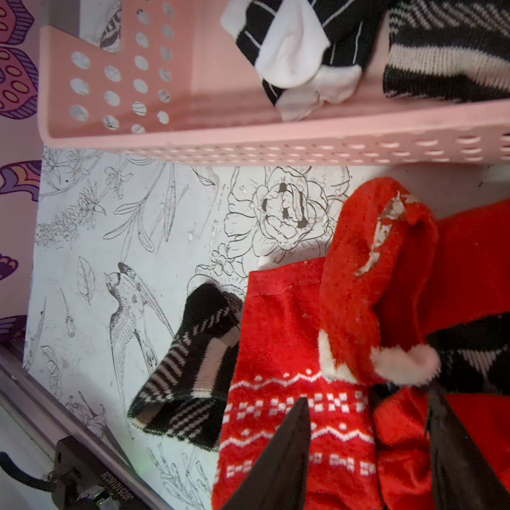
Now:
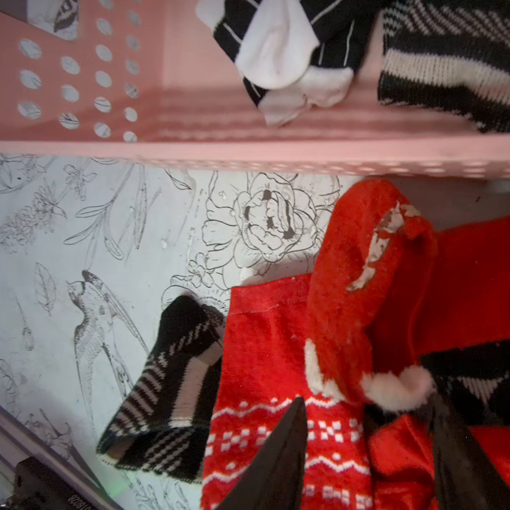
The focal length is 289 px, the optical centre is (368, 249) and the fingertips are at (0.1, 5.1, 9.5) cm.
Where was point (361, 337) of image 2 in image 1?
[369, 314]
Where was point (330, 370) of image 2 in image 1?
[341, 354]
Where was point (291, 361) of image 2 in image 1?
[302, 337]
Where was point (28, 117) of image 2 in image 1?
[77, 119]
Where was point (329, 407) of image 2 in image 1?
[337, 380]
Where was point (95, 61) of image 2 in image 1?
[134, 71]
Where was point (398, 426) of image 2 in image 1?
[401, 397]
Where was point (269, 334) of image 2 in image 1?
[283, 313]
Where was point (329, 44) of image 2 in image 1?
[339, 45]
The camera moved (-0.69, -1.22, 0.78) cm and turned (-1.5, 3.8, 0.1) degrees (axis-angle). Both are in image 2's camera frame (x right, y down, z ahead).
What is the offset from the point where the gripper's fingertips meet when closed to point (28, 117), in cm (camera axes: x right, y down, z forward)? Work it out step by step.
Same point in image 1: (77, 119)
Lens distortion: small, but non-square pixels can throw off triangulation
Estimated depth ≈ 15.2 cm
Right of the camera ≈ -18.0 cm
Down from the camera ≈ -6.5 cm
Offset = (right, down, depth) - fingertips = (-18.0, -6.5, 15.2) - (0.1, 5.1, 9.5) = (-18.1, -11.6, 5.7) cm
Between the fingers? no
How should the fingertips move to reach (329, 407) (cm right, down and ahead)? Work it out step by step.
Same point in image 1: (337, 380)
Lens distortion: small
Corrected for the turn = (337, 380) rotated by (1.5, -3.8, -0.1) degrees = (318, 372)
Shift in y = 372 - 407 = -35 px
Pixels from centre = 372 - 249 = 123 px
Depth = (focal length * move down - pixels from centre * move ahead) / shift = (289 * (-1.22) - 123 * 0.78) / (-35) = (-352.58 - 95.94) / (-35) = -448.52 / (-35) = 12.8 cm
Right of the camera ≈ -1.7 cm
Down from the camera ≈ 6.5 cm
Offset = (right, down, depth) - fingertips = (-1.7, 6.5, 12.8) - (0.1, 5.1, 9.5) = (-1.8, 1.4, 3.3) cm
Between the fingers? no
